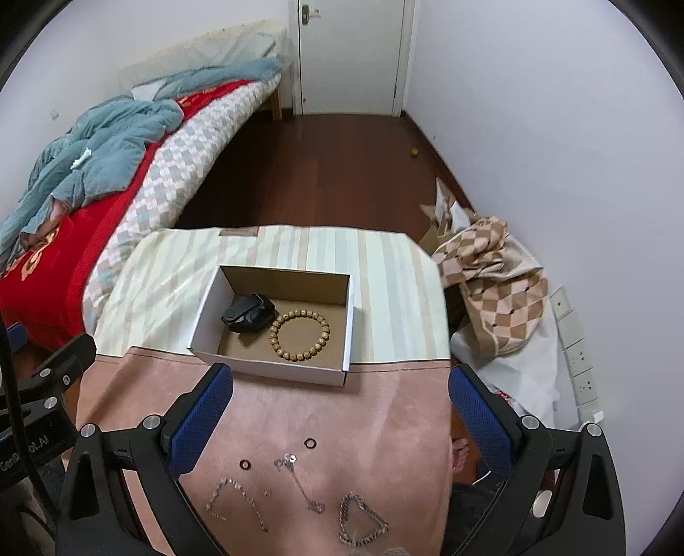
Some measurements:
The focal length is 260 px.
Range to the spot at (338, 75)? I'd estimate 64.2 in.
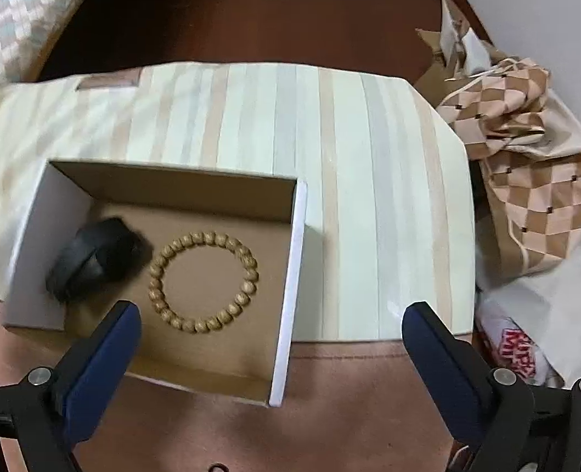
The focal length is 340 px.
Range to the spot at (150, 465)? I'd estimate 7.7 in.
